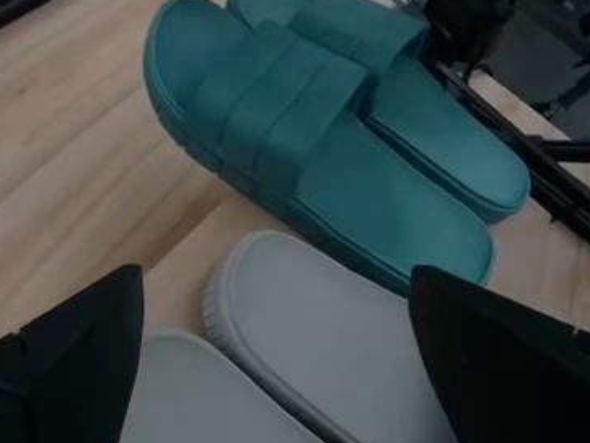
- Tell me the sideways offset of the grey slide at x=308, y=324 relative to the end effector. I need it in m.
- Right 0.029 m
- Quick one: fingertip distance to the teal slide at x=256, y=93? I need it in m.
- 0.198 m
- vertical offset, wrist-cam image, gripper line to the grey slide at x=308, y=324
I need it in m.
- Down 0.095 m
- Along the line the hand is pointing, how far ahead of the fingertips does the grey slide at x=308, y=324 lie? I need it in m.
- 0.136 m
